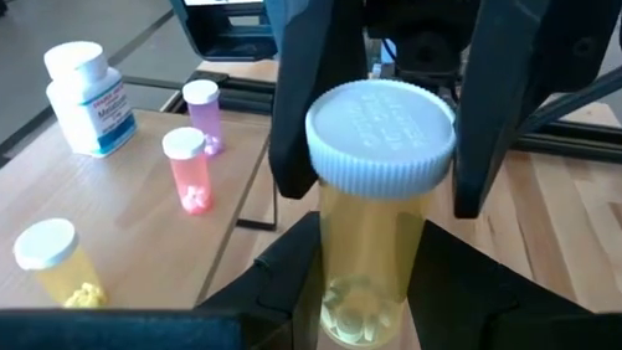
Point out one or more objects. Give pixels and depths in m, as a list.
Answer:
- white cap (380, 133): 0.070 m
- yellow medicine bottle (366, 232): 0.077 m

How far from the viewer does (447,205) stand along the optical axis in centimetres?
51.3

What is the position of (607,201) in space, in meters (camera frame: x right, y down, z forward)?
(0.403, 0.037, 0.521)

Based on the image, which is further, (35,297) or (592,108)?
(592,108)

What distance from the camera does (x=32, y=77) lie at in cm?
224.8

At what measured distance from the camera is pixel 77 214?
29.8cm

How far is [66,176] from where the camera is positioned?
12.87 inches

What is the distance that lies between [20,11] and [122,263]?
11.455ft

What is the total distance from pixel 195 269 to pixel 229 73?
0.535 metres

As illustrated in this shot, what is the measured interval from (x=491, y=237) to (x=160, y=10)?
3180 mm

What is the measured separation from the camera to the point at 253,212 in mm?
500

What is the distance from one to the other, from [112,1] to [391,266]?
12.045 ft

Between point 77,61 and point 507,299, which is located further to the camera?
point 77,61

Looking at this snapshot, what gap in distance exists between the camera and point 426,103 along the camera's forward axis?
0.077 meters

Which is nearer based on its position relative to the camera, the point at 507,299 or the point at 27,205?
the point at 507,299

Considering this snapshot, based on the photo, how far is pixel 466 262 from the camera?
74mm

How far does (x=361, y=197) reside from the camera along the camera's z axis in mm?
70

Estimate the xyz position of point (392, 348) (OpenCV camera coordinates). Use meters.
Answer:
(0.077, 0.162, 0.376)
